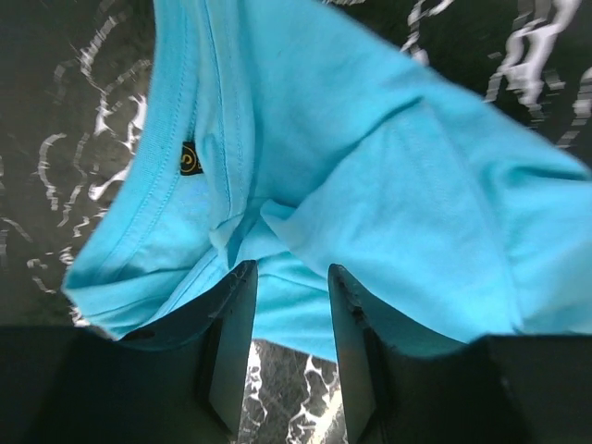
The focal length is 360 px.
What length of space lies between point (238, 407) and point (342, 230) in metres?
0.094

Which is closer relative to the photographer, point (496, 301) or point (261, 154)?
point (261, 154)

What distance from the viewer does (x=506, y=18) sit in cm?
16.3

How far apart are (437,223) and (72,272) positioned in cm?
19.1

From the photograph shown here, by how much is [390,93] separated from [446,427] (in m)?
0.145

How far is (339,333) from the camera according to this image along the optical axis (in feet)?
0.401

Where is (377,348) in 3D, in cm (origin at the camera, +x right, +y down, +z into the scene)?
(1.5, 2.3, 6.8)

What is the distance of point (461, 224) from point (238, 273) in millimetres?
119

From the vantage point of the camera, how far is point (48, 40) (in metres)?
0.152

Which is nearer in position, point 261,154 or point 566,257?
point 261,154

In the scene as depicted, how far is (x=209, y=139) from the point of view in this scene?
0.506 ft

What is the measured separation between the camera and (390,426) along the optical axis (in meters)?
0.066

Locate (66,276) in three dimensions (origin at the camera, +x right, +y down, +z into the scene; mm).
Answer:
(-122, 27, 189)

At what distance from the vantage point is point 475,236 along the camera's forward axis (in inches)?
7.26

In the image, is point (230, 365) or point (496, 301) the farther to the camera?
point (496, 301)

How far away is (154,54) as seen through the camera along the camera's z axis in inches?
6.20

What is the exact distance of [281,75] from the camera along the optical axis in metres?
0.155

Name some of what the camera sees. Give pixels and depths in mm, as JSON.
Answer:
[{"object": "collar", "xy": [162, 158], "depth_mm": 173}]
